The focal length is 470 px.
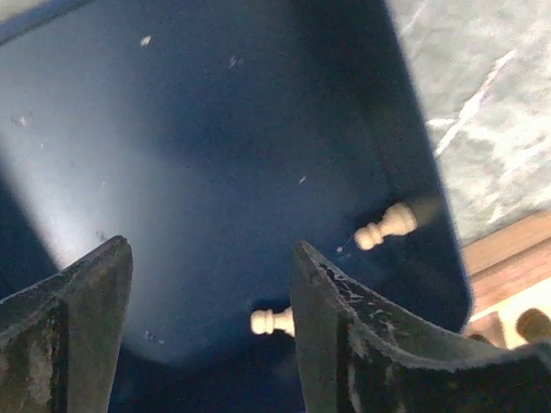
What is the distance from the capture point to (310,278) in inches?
4.33

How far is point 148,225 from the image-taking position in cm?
21.4

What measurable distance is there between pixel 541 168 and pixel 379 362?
23.4 centimetres

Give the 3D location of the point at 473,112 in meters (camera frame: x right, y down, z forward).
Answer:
(0.095, -0.046, 0.235)

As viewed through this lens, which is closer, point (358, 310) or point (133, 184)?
point (358, 310)

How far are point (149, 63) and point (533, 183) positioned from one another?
205mm

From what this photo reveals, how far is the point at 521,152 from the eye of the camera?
25.0 cm

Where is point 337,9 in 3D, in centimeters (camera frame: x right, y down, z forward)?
(2.5, -8.2, 19.3)

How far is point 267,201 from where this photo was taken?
224mm

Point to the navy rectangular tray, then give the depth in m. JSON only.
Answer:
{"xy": [94, 89], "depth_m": 0.187}

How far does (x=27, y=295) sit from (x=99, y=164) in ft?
0.39

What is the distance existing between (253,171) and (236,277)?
55 mm

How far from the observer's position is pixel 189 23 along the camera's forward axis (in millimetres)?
187

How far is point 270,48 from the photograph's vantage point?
19.9 centimetres

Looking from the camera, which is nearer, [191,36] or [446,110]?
[191,36]

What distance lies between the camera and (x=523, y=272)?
0.804ft

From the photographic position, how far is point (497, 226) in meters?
0.26
